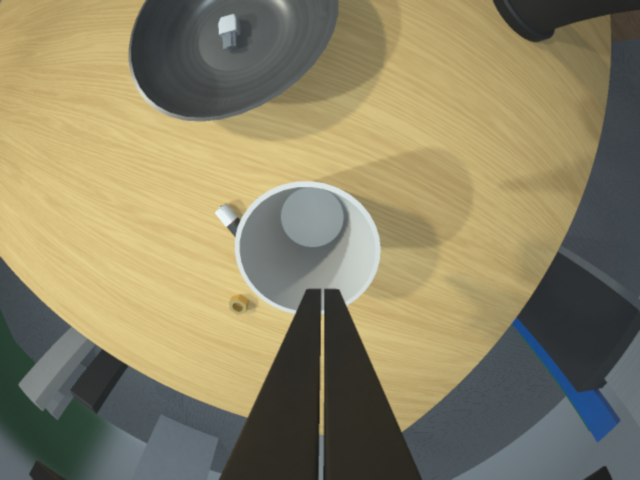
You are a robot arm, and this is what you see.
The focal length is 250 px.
Looking at this photo, what's the depth of the spot at (151,247)? Reply in plain English.
Answer:
Somewhere near 24.3 cm.
what depth is the plug at pixel (229,31) at
Reply in plain English.
Answer:
Maybe 15.2 cm.
does the battery at pixel (228,218) exceed 50 cm in distance from the camera
Yes or no?
Answer:
no
Estimate the camera's range to the nut at pixel (236,306). Reply in plain English.
Answer:
It's roughly 26.4 cm from the lens.
What's the depth to the cup at pixel (306,244)? Reply in plain English.
Answer:
It's 23.5 cm away.
